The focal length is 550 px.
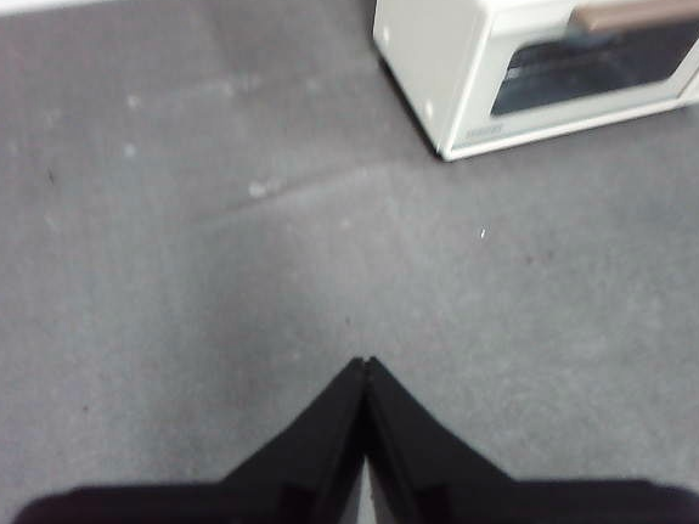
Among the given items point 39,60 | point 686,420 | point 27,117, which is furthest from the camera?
point 39,60

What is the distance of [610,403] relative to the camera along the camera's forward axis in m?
0.466

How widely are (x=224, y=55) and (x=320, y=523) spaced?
2.163 feet

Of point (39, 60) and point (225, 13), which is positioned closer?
point (39, 60)

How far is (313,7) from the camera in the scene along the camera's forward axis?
716 millimetres

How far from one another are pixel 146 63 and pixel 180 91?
0.061m

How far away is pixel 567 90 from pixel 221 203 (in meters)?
0.358

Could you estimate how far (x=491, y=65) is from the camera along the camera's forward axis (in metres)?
0.471

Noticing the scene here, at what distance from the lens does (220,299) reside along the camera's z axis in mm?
494

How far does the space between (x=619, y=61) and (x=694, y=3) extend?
0.082m

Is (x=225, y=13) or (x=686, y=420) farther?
(x=225, y=13)

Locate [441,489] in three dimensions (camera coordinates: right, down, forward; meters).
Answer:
(0.010, 0.025, 0.060)

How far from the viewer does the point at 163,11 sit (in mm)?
691

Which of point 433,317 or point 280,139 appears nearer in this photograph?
point 433,317

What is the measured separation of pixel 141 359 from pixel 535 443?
32.9 centimetres

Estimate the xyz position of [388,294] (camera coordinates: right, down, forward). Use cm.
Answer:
(3.6, 3.0, 50.7)

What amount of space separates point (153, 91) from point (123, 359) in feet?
1.023

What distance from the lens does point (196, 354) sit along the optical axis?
466 mm

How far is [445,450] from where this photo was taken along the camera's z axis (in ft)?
0.283

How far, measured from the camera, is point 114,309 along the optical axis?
1.582ft

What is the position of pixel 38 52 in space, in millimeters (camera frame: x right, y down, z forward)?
(-351, -236, 636)

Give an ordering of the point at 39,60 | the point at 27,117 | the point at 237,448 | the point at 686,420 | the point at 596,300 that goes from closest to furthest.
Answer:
the point at 237,448 < the point at 686,420 < the point at 596,300 < the point at 27,117 < the point at 39,60

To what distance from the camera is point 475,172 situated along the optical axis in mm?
592
